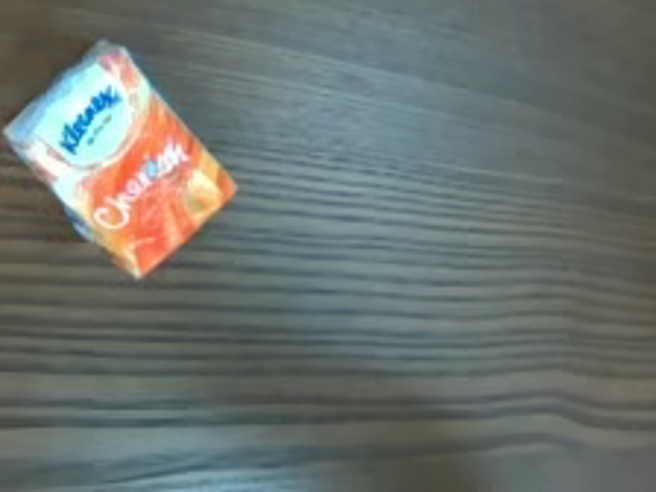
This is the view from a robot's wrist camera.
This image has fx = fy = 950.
Let me know the depth of the orange Kleenex pack. Answer in a sentence. I'd estimate 32.9 centimeters.
What's the orange Kleenex pack's width? Tell me briefly. 4.9 centimeters or so.
Please, the length of the orange Kleenex pack? Answer in a sentence. I'd guess 7.4 centimeters.
